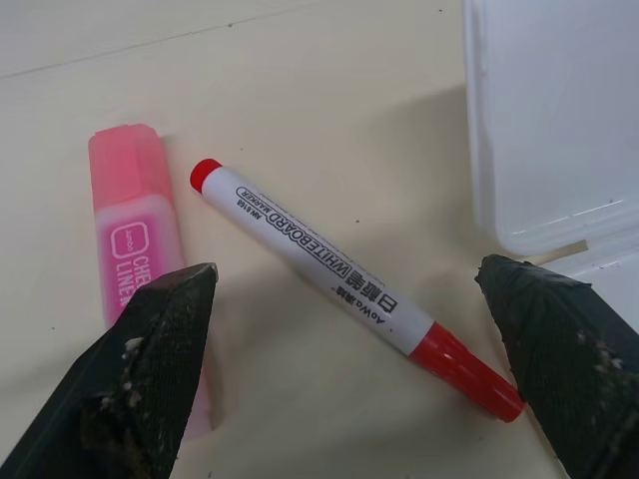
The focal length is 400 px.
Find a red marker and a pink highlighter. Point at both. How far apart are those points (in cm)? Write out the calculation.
Red marker: at (339, 283), depth: about 11.9 cm
Pink highlighter: at (135, 258), depth: about 12.1 cm
Difference in the image plane: about 6.3 cm
Depth difference = 12.1 - 11.9 = 0.2 cm
Total distance = sqrt(difference in the image plane^2 + depth difference^2) = sqrt(6.3^2 + 0.2^2) = 6.3 cm
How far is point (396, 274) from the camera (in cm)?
13.3
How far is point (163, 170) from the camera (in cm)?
14.1
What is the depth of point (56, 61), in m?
0.19
